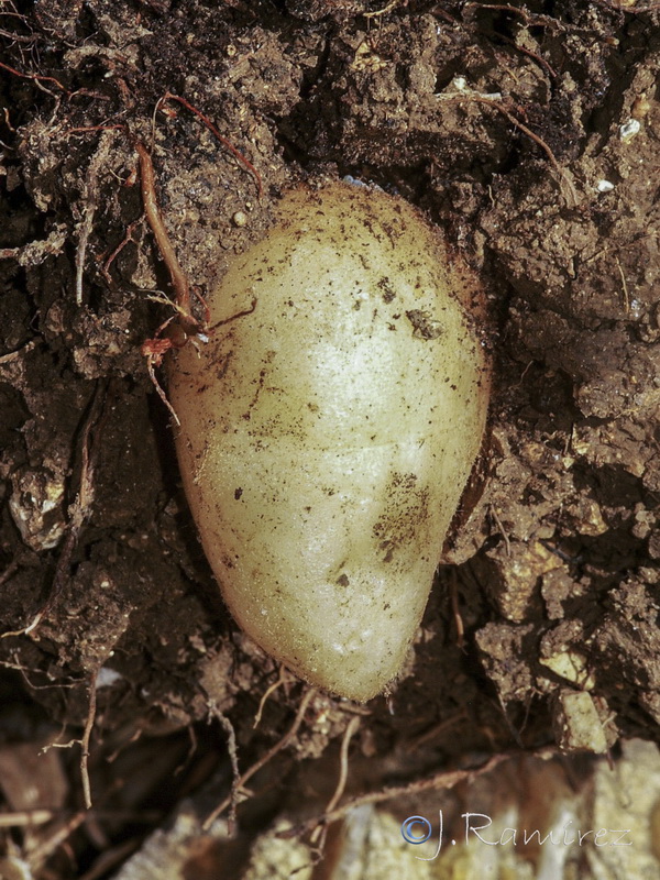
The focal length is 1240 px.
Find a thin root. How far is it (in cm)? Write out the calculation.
Location: (216, 134)
Endpoints: (167, 91), (263, 186)
Size in pixels = √((263 − 167)² + (186 − 91)²) = 135 px
Actual size ≈ 1.2 cm
Depth = focal length × actual size ÷ size in pixels = 1240 × 1.2 ÷ 135 = 11.0 cm
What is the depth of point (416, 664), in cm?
13.8
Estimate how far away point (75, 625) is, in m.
0.131
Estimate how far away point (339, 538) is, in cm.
11.6
